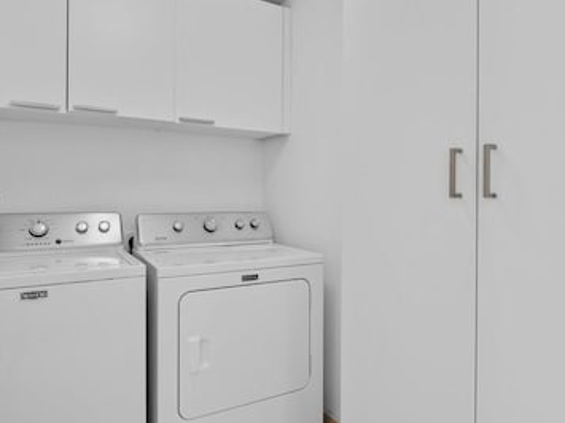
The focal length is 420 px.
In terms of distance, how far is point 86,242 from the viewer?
79.9 inches

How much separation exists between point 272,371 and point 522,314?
1248 mm

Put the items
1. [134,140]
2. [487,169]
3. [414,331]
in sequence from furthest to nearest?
[134,140], [414,331], [487,169]

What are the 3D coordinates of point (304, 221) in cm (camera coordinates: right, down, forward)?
(13, 5, 227)

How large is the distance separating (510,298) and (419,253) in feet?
0.81

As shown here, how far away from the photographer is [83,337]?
1.52 meters

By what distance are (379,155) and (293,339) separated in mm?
1064

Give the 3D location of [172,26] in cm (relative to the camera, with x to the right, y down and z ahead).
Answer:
(-52, -89, 204)

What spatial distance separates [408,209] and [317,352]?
3.71 feet

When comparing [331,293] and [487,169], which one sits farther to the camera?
[331,293]

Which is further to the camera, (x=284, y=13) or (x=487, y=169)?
(x=284, y=13)

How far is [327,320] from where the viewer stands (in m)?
2.18

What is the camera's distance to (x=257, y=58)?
7.46 ft

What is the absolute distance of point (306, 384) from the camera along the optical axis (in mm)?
1963

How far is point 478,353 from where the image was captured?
935 mm

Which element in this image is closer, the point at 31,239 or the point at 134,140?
the point at 31,239

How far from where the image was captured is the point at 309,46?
2.21m

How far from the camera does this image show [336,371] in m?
2.10

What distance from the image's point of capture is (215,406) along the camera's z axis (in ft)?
5.72

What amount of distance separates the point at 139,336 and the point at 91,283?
26cm

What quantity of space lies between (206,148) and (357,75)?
4.64ft

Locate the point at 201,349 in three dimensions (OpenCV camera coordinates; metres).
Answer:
(-0.31, 0.54, 1.71)

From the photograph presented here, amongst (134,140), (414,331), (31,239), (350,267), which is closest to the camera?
(414,331)
